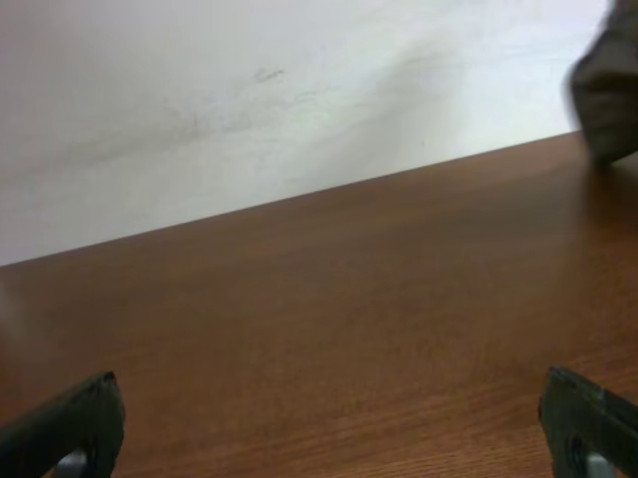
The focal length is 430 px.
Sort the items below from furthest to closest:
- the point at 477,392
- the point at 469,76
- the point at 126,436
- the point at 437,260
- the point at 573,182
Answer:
the point at 469,76
the point at 573,182
the point at 437,260
the point at 126,436
the point at 477,392

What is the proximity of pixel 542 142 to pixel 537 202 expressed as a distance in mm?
174

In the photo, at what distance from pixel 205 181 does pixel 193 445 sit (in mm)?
401

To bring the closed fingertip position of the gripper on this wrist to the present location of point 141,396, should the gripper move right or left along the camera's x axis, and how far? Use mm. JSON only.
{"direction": "left", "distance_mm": 148}

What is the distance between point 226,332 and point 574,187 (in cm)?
40.5

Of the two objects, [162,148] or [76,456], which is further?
[162,148]

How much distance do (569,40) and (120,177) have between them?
633 mm

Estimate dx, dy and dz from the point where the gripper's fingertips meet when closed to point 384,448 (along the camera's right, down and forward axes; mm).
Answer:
(38, 96, 171)

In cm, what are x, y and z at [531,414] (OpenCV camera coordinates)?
(13.1, 10.8, 25.9)

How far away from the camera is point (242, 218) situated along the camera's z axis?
2.025 ft

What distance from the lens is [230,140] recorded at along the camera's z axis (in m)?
0.597

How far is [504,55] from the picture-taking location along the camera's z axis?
551 mm

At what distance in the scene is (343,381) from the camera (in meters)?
0.320

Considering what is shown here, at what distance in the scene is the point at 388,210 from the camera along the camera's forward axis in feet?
1.742

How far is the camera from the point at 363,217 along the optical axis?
533 millimetres

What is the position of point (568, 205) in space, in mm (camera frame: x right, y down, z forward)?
(264, -36, 445)

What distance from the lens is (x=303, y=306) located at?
0.410m

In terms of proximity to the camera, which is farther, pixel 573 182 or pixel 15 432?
pixel 573 182

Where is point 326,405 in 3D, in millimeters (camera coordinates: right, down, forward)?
(5, 118, 305)

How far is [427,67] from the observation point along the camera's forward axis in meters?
0.557

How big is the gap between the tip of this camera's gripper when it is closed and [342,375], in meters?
0.240

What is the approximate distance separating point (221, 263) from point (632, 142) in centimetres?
47.3

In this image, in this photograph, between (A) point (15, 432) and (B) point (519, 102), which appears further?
(B) point (519, 102)

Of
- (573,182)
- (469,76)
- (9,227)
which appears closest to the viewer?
(573,182)

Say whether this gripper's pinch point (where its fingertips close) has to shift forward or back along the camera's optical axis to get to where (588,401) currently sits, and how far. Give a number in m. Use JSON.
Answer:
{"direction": "back", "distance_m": 0.020}

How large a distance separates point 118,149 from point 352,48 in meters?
0.343

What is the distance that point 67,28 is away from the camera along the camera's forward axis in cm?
52.8
